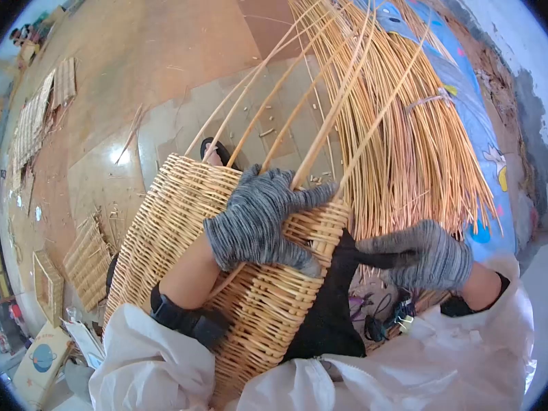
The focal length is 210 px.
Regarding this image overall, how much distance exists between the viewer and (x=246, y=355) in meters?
0.22

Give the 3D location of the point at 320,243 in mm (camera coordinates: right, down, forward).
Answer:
(51, 41, 225)

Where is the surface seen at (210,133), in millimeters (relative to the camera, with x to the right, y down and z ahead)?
(-235, -270, 730)

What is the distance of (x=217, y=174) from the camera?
0.31 metres

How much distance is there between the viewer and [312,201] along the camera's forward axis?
0.22 metres

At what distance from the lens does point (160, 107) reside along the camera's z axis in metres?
0.68

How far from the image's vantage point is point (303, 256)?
20.8 cm

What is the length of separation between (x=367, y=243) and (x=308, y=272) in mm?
70

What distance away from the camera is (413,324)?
0.26 metres

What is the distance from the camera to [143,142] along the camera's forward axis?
68.3 cm

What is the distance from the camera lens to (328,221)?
229 mm

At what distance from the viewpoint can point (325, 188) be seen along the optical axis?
228 mm

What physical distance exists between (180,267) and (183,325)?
7.0cm

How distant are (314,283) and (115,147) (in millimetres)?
945

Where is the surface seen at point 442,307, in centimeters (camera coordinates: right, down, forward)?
(25.3, 14.9, 21.1)
